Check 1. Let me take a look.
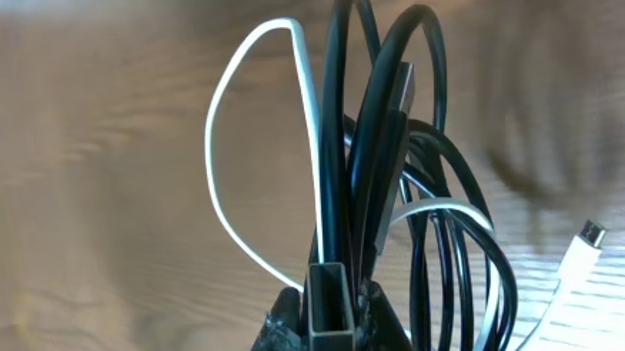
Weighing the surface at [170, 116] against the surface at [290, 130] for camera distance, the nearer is the surface at [290, 130].
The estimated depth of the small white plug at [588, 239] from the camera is 8 in.
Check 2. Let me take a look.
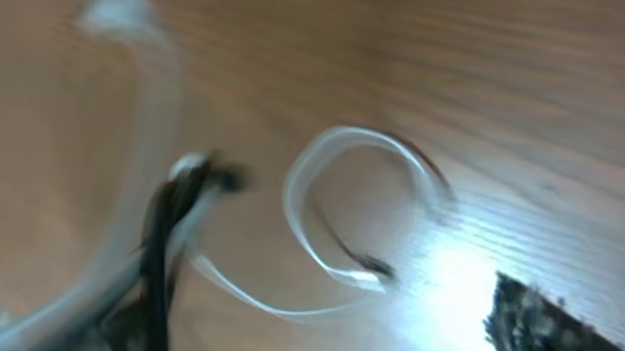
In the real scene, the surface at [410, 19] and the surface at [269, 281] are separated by 9 in, point to point.
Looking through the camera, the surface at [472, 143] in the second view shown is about 10 in away.
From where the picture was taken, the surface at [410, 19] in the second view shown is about 10 in away.
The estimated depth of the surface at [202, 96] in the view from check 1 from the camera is 15 in.
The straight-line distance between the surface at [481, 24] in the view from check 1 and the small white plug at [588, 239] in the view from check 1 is 4 in.
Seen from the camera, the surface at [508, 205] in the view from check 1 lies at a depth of 8 in.
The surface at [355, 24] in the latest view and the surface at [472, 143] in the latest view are 4 in apart.
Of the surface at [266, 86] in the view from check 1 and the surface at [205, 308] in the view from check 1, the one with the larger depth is the surface at [205, 308] in the view from check 1.
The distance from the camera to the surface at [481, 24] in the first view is 8 in.
